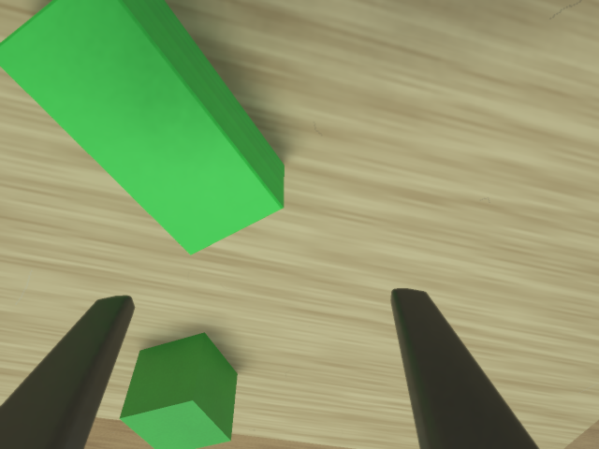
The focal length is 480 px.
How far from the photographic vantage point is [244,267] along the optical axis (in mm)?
176

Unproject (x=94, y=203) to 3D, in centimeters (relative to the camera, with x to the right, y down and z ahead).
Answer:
(-6.8, -0.7, 15.7)

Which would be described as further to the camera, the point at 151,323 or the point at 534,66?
the point at 151,323

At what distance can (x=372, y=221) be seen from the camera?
16.4 cm

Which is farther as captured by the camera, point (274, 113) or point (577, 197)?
point (577, 197)

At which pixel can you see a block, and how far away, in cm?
[149,113], 11.2 cm

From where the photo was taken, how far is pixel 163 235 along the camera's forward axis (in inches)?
6.53

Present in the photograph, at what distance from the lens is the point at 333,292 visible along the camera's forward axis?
185 mm

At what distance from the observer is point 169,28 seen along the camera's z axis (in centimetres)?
11.4

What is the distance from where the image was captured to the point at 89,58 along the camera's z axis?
0.342 feet

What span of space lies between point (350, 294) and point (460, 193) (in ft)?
0.19

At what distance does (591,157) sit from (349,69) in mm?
83

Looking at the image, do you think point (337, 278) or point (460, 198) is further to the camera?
point (337, 278)

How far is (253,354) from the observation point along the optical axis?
208 millimetres

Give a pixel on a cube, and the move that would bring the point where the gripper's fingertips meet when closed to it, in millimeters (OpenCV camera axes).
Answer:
(182,395), offset (-37, 50, 88)

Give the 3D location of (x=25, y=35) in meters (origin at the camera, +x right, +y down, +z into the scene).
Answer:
(-0.058, -0.040, 0.101)

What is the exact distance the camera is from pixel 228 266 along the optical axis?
17.5 cm

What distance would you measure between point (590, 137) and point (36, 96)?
154 millimetres

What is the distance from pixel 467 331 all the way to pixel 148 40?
16.6cm
